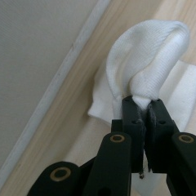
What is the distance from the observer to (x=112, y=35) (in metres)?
0.142

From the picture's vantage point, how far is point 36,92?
0.131 m

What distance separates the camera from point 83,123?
0.144 meters

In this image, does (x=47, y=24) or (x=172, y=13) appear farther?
(x=172, y=13)

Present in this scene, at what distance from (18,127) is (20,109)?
18 mm

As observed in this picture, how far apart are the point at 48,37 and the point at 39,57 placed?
0.044ft

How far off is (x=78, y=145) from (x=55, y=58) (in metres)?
0.068

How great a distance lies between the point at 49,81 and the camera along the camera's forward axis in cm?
13.8

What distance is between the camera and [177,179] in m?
0.064

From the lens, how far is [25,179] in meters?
0.152

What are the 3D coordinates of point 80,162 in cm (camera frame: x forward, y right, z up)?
(14.3, -1.3, -5.1)

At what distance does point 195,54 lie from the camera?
127mm

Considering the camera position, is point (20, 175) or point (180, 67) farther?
point (20, 175)

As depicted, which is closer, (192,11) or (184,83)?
(184,83)

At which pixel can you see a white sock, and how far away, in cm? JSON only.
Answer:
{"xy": [148, 64], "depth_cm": 9.6}

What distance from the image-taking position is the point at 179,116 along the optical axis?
0.356ft

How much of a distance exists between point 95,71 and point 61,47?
3.1 centimetres

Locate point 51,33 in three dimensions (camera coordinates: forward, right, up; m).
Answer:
(0.110, -0.027, 0.038)
